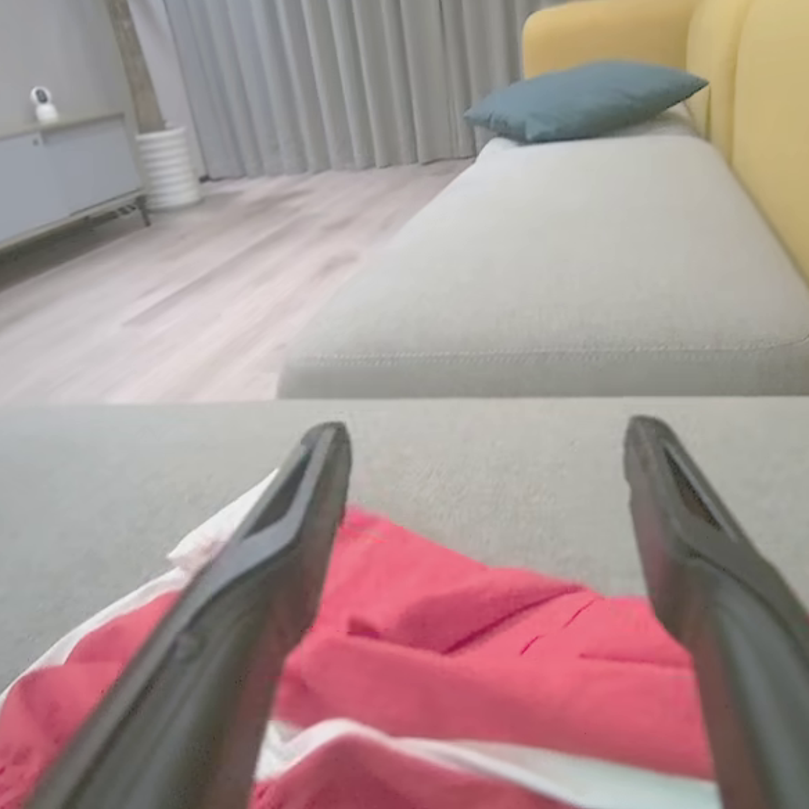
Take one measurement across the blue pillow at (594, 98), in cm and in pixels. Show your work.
Physical span ~ 51.3 cm
Edges: (484, 127), (691, 74)
Span in pixels = sqrt((691 - 484)**2 + (127 - 74)**2) = 214 px
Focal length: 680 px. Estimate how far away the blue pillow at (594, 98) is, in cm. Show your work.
Distance from the camera = focal length * physical span / span in pixels = 680 * 51.3 / 214 = 163.0 cm
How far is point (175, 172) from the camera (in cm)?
324.9
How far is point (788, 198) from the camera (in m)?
0.895
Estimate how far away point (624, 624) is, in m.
0.236
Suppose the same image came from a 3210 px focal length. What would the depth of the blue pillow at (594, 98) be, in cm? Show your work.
Distance from the camera = focal length * physical span / span in pixels = 3210 * 51.3 / 214 = 769.5 cm
